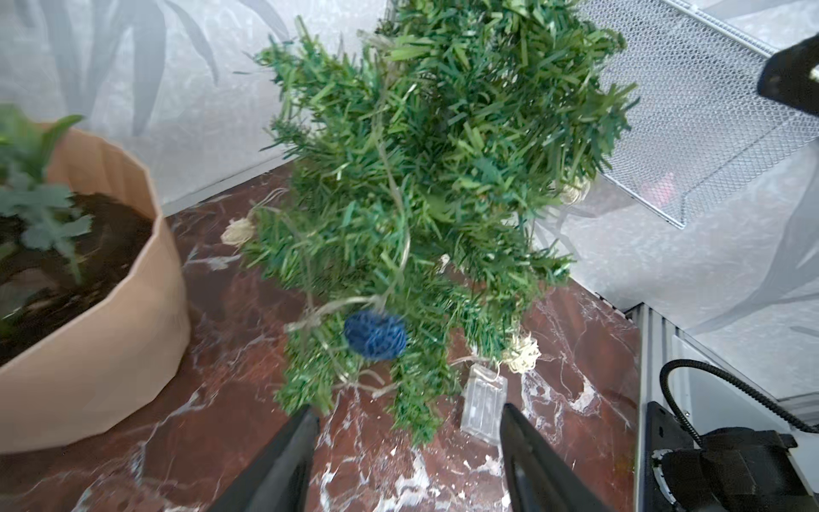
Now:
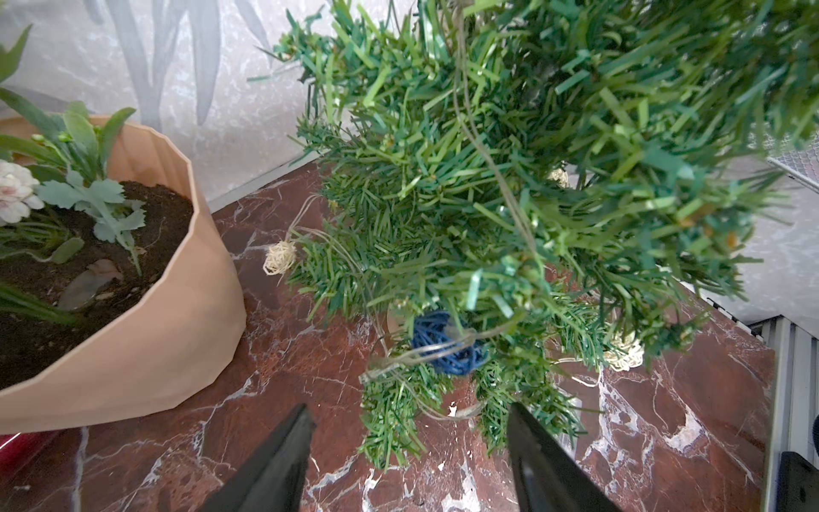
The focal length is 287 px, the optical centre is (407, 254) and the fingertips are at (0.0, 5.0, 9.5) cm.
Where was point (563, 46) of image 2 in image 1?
[453, 95]
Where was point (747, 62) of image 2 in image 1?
[553, 124]
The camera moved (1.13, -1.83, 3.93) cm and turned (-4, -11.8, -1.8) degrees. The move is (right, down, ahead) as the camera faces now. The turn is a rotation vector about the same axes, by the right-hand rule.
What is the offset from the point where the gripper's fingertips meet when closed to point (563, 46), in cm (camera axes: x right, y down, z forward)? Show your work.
Match in image 1: (453, 95)
Lens distortion: small, but non-square pixels can throw off triangulation
Depth: about 10.3 cm
Right of the camera: about 5.6 cm
Down from the camera: about -7.0 cm
Offset = (right, down, depth) - fingertips = (5.6, -7.0, 10.3) - (0.0, 5.0, 9.5) = (5.6, -12.0, 0.8) cm
If I closed now, would that point be between the fingertips? no
